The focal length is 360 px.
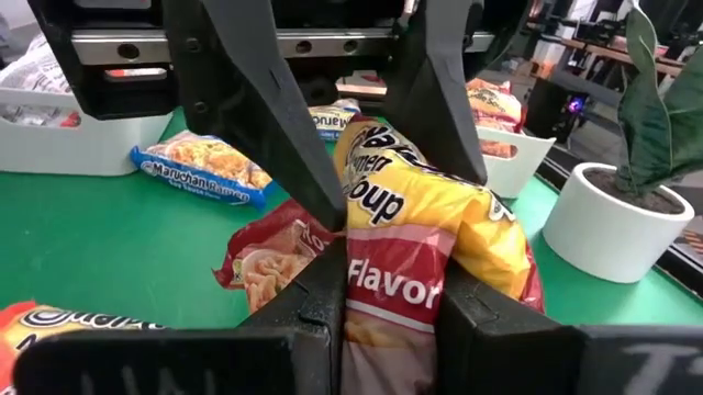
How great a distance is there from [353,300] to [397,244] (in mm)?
15

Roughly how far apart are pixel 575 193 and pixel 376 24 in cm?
27.2

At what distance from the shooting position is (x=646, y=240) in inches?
11.69

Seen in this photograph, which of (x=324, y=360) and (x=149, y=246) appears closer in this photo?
(x=324, y=360)

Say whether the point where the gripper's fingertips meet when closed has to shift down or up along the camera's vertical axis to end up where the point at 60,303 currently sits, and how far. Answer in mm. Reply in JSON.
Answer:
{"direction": "down", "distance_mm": 46}

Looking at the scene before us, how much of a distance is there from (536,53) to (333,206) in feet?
18.52

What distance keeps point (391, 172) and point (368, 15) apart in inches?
3.47

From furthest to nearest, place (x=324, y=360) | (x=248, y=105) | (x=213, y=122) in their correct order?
(x=213, y=122) > (x=248, y=105) > (x=324, y=360)

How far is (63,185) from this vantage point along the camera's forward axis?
314 millimetres

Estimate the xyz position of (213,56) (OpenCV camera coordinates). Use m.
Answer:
(-0.043, -0.044, 0.112)

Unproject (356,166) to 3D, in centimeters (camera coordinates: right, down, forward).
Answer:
(0.2, -0.9, 10.1)

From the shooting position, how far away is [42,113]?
0.29 metres

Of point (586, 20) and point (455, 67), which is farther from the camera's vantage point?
point (586, 20)

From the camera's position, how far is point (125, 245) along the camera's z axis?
26.7 centimetres

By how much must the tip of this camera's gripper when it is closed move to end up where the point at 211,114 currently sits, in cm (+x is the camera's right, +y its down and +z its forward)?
(-6.1, -4.9, 2.2)

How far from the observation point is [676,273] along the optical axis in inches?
13.51

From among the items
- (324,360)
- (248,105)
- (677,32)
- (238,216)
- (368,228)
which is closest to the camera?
(324,360)

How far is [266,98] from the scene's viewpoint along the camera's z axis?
0.10 meters

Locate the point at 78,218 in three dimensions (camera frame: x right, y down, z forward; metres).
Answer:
(-0.215, 0.017, 0.282)

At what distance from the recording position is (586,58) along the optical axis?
3287 mm

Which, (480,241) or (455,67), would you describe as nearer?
(480,241)

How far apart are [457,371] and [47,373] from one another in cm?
6.1

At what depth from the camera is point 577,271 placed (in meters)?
0.33

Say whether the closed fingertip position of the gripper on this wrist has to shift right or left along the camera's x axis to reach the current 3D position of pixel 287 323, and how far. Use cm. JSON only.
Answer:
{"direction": "left", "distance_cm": 2.1}

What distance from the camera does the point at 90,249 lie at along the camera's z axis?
25.7 centimetres

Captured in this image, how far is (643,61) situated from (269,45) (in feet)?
1.00

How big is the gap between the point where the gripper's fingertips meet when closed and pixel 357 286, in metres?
0.03
